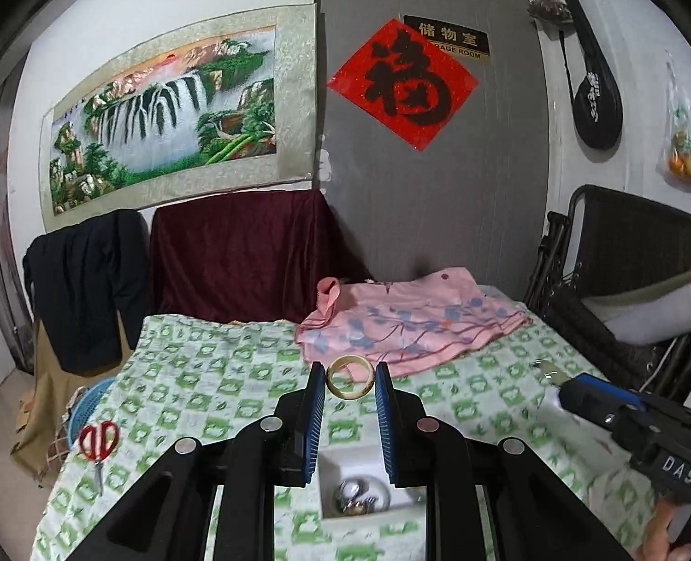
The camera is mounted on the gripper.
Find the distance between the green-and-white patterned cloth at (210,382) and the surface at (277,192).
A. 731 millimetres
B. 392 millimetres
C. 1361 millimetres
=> B
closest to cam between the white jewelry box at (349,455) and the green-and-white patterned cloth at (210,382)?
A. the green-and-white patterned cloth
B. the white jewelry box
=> B
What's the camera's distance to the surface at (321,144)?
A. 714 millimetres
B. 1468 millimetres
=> A
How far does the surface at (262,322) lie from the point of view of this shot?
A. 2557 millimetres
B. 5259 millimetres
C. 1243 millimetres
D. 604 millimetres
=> D
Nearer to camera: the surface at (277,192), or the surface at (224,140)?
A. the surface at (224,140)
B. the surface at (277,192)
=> B
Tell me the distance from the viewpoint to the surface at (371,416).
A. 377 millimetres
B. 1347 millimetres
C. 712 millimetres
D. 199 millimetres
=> A
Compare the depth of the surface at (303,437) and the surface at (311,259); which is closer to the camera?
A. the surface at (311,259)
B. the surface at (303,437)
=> B
